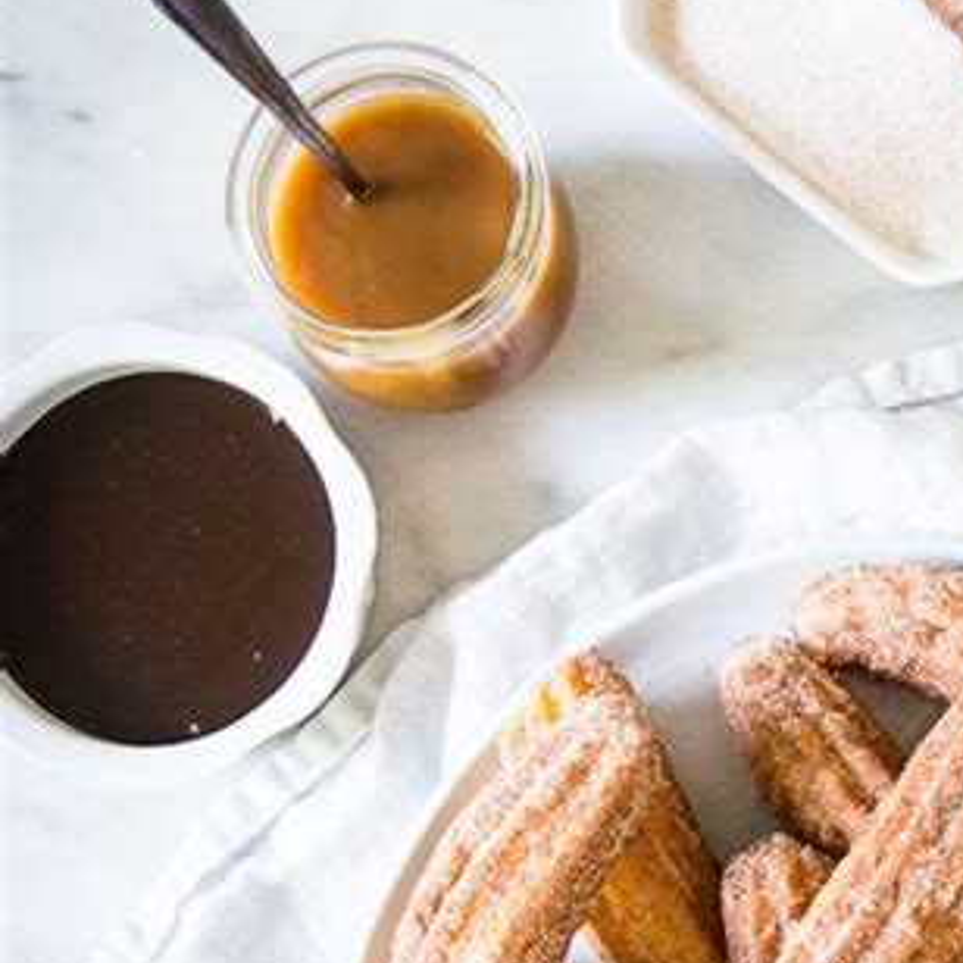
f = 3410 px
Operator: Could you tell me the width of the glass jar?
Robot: Just about 6.9 cm.
